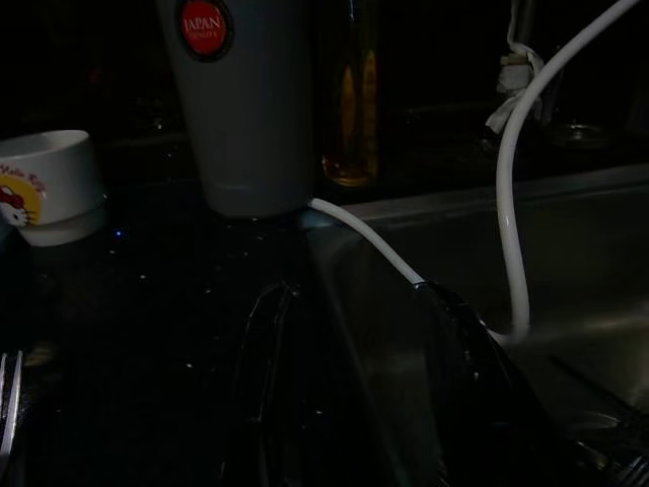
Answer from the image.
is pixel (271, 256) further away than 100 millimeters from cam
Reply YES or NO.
YES.
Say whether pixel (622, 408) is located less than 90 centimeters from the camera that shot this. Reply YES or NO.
YES.
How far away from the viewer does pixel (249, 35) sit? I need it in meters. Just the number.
0.315
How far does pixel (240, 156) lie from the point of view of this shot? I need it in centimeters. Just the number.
36.4
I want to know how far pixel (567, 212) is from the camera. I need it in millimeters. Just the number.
470
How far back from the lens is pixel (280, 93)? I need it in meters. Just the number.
0.347
